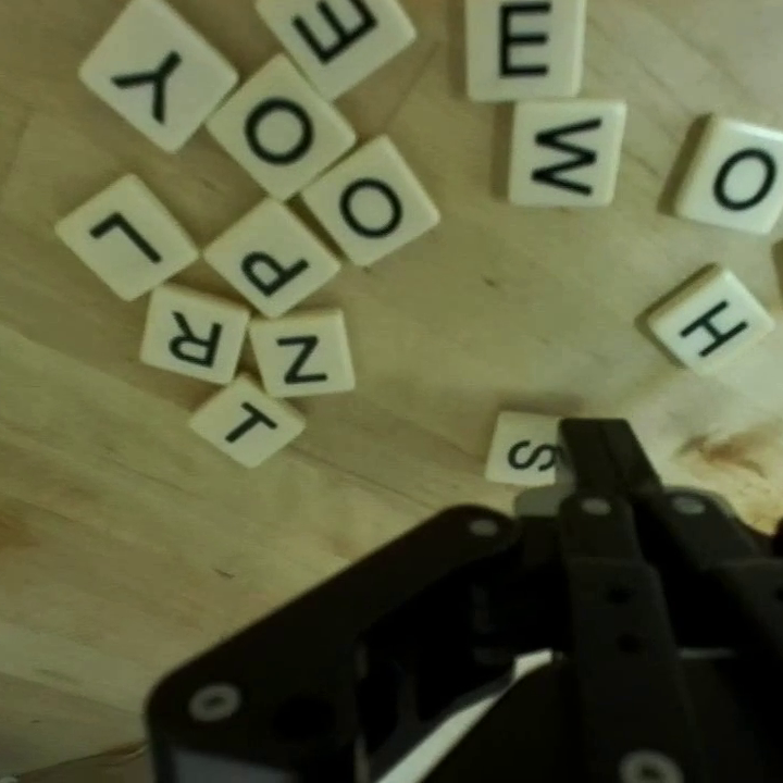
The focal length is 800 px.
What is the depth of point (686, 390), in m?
0.174
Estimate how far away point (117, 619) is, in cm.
21.5
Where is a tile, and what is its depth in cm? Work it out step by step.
Position in the image: (752, 156)
Edge pixels: (731, 227), (756, 126)
Size in pixels = √((756 − 731)² + (227 − 126)²) = 104 px
Real size ≈ 1.8 cm
Distance from the camera = focal length × real size ÷ size in pixels = 800 × 1.8 ÷ 104 = 13.8 cm
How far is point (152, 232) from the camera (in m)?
0.144
